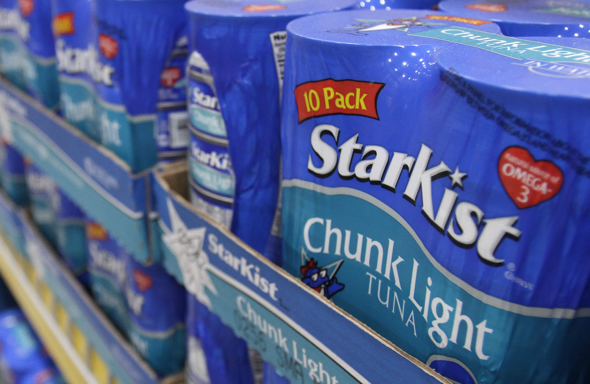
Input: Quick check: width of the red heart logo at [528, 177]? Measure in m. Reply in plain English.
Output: About 0.022 m across.
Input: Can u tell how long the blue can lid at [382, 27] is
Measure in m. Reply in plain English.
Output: About 0.088 m.
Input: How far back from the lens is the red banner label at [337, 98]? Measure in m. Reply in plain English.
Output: Depth: 0.286 m.
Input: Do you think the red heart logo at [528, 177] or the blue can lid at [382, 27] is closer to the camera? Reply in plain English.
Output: The red heart logo is in front.
